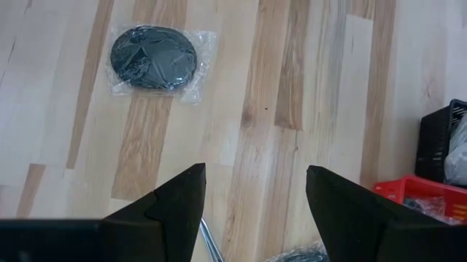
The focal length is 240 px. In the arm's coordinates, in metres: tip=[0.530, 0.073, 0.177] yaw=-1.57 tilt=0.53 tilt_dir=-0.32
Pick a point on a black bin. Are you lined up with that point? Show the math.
Black bin: pixel (438, 124)
Going straight down, the gripper lands at: (216, 167)
Error right in the picture ≈ 0.288 m
Error up in the picture ≈ 0.057 m
Picture right, in the arm's axes = (cos(yaw), sin(yaw)) = (cos(-1.57), sin(-1.57)) = (0.001, -1.000)
Picture up, in the arm's axes = (-sin(yaw), cos(yaw)) = (1.000, 0.001)
Move = error right × picture right + error up × picture up = 0.288 × (0.001, -1.000) + 0.057 × (1.000, 0.001) = (0.057, -0.288) m
New position = tip + move = (0.530, 0.073) + (0.057, -0.288) = (0.587, -0.215) m
Length of the move = √(0.057² + (-0.288)²) = 0.294 m
Lined up (within 0.02 m)? 0.294 ≥ 0.02, so no
